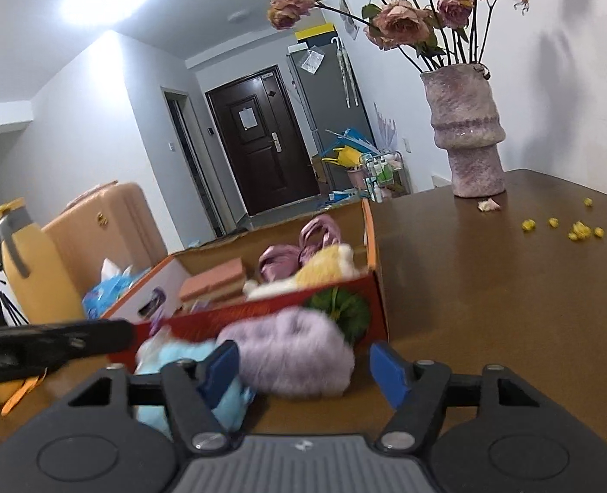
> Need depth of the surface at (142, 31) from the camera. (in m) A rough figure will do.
roughly 2.57 metres
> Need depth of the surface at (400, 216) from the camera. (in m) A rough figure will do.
roughly 0.55 metres
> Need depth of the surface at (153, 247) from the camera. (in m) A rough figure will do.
roughly 0.68 metres
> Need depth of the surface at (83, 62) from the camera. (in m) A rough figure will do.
roughly 2.27 metres
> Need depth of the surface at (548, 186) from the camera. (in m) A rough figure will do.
roughly 0.46 metres
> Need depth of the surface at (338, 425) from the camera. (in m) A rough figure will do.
roughly 0.19 metres
